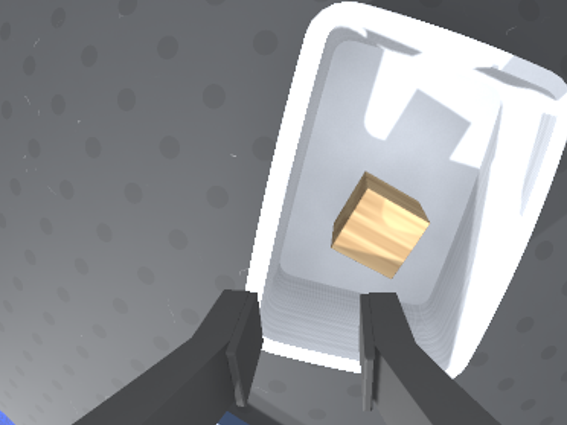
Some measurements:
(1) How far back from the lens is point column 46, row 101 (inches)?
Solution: 7.5
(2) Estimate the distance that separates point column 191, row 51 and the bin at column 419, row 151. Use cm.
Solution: 11.5
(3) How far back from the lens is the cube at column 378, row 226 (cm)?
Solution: 14.7
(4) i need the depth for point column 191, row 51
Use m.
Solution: 0.168
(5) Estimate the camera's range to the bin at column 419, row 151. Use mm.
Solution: 163
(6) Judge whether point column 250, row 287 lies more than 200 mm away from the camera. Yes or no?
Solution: no
